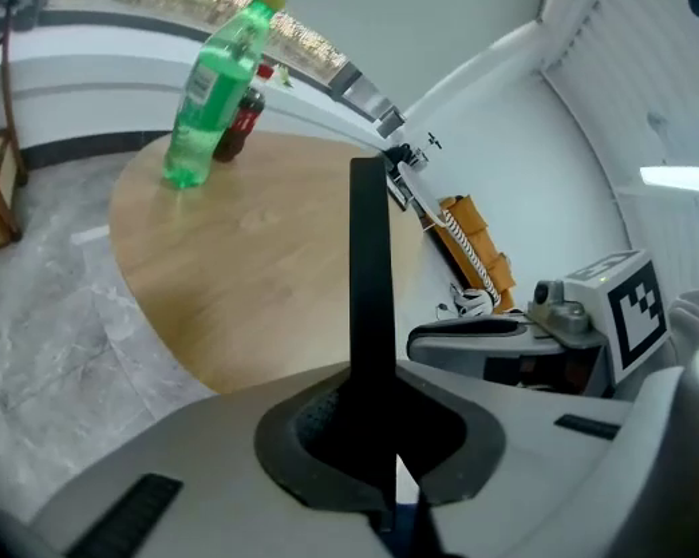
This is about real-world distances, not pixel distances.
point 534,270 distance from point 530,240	568 mm
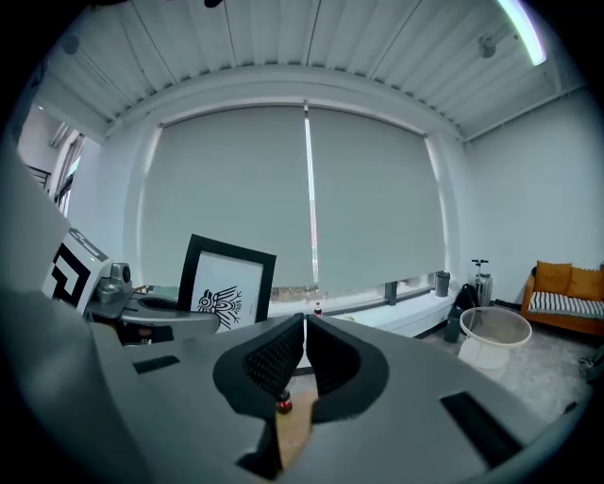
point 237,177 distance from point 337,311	1626 mm
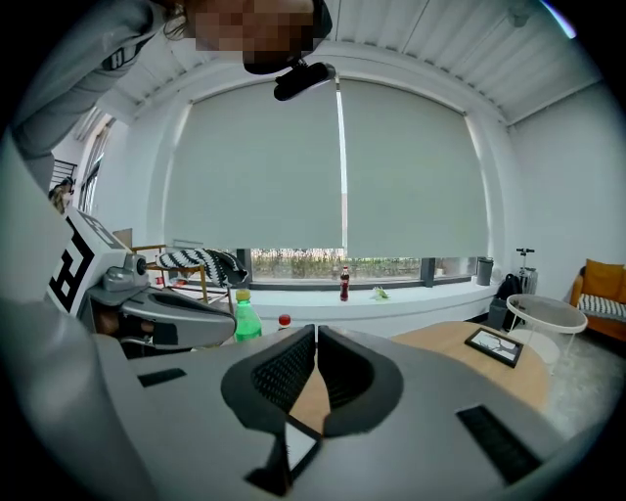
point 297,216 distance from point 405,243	933 mm
